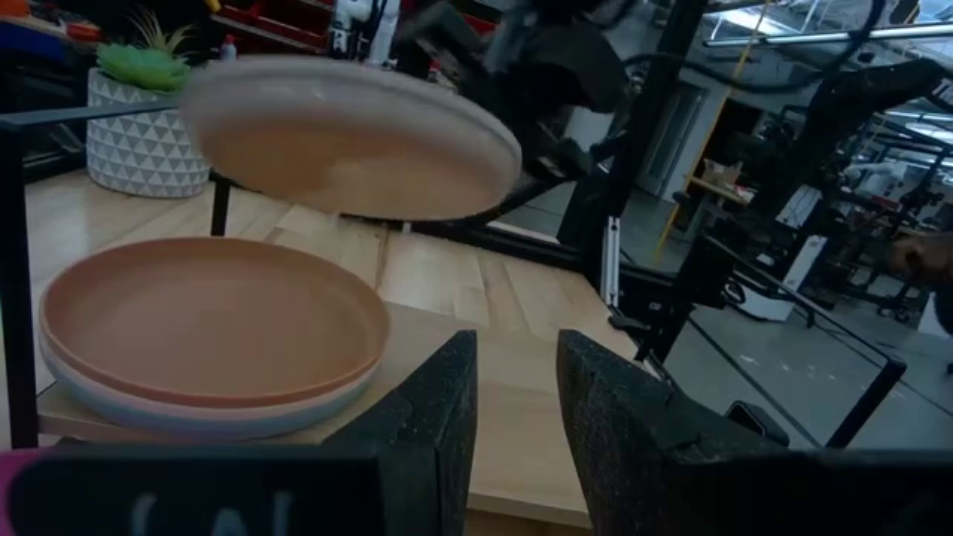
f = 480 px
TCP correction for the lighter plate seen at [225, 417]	Left: 5.4 inches, down: 3.7 inches.
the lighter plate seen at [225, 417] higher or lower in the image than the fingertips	Lower.
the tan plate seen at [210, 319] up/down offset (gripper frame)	Down: 3.5 inches.
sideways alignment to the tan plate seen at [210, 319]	Left: 7.9 inches.
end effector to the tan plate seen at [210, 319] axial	8.1 inches.
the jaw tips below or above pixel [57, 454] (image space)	Above.
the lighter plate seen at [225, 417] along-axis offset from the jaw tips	4.0 inches.
